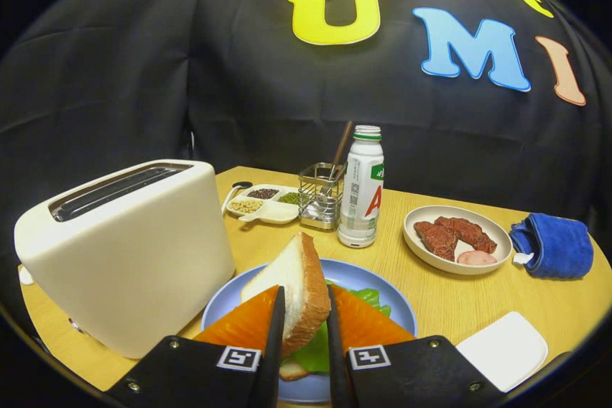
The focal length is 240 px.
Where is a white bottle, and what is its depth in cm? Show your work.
Position in the image: (361, 187)
Opposite edges: (344, 184), (382, 189)
Size in pixels = sqrt((382 - 344)**2 + (189 - 184)**2) = 38 px
Physical size ~ 5.4 cm
Distance from the camera = focal length * physical size / size in pixels = 240 * 5.4 / 38 = 34.1 cm
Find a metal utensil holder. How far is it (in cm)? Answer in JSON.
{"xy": [322, 196], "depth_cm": 40.8}
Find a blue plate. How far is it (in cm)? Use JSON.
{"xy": [369, 276], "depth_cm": 25.1}
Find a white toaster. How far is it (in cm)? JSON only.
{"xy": [129, 251], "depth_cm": 13.2}
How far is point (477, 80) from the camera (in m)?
0.436
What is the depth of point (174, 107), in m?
0.766
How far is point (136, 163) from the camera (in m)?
0.699
